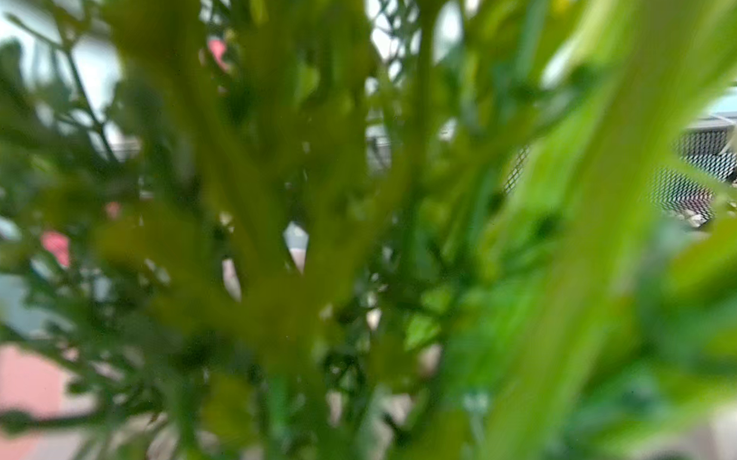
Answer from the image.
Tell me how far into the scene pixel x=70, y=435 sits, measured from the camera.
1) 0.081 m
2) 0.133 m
1
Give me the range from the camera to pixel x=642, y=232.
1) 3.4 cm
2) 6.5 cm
2
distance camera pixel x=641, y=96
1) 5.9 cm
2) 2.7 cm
1
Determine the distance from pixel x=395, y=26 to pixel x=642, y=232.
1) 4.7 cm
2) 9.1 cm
1
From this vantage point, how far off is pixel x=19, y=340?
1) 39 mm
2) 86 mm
2
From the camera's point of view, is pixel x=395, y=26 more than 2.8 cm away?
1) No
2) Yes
2
